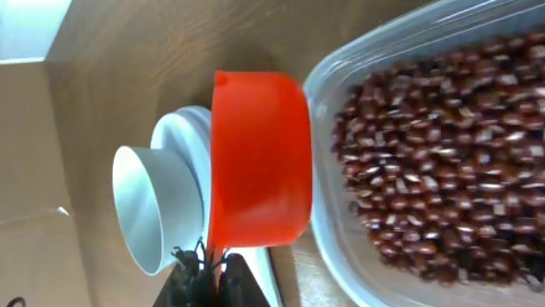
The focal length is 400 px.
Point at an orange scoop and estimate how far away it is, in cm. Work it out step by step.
Position in the image: (260, 108)
Endpoints: (259, 245), (264, 73)
Apparent size = sqrt((264 - 259)^2 + (245 - 73)^2) = 172 px
Real size: about 4.7 cm
Distance from the camera = focal length * real size / apparent size = 400 * 4.7 / 172 = 10.9 cm
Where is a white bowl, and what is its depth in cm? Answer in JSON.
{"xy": [155, 188], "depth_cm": 32.5}
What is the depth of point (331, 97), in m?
0.181
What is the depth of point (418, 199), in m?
0.165
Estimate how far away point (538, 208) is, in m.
0.143
